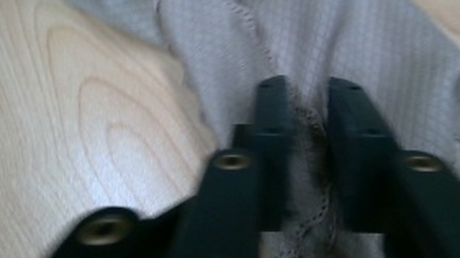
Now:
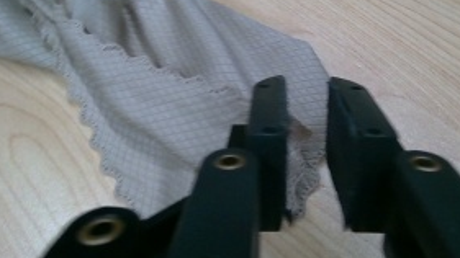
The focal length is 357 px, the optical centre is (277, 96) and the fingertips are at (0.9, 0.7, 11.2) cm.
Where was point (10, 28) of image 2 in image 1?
out of view
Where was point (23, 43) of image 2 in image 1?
[130, 11]
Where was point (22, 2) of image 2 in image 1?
out of view
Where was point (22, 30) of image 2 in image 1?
out of view
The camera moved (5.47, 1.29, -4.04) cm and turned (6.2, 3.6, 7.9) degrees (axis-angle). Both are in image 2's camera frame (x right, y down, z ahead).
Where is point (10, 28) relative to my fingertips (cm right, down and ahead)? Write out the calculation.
Match in image 1: out of view, so can't triangulate
Depth by eye ≈ 16.8 cm
Right of the camera = (x − centre x) × depth / focal length = (10 − 277) × 16.8 / 357 = -12.6 cm
Down from the camera = (y − centre y) × depth / focal length = (28 − 96) × 16.8 / 357 = -3.2 cm
Offset = (right, down, depth) − fingertips = (-12.6, -3.2, 16.8) − (0.9, 0.7, 11.2) = (-13.5, -3.9, 5.6) cm
Would the fingertips close on that exact spot? no
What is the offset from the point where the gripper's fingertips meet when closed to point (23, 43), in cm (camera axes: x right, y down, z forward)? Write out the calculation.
Match in image 1: (130, 11)
Lens distortion: small
Corrected for the turn = (130, 11) rotated by (-6.2, -3.6, -7.9) degrees = (98, 72)
Shift in x = 98 − 23 = 75 px
Pixels from centre = 98 − 277 = -179 px
Depth = (focal length × move right − pixels from centre × move ahead) / shift = (357 × 5.47 − (-179) × (-4.04)) / 75 = (1952.79 − 723.16) / 75 = 1229.63 / 75 = 16.4 cm
Right of the camera = (x − centre x) × depth / focal length = (23 − 277) × 16.4 / 357 = -11.7 cm
Down from the camera = (y − centre y) × depth / focal length = (43 − 96) × 16.4 / 357 = -2.4 cm
Offset = (right, down, depth) − fingertips = (-11.7, -2.4, 16.4) − (0.9, 0.7, 11.2) = (-12.6, -3.1, 5.2) cm
Would the fingertips close on that exact spot? no
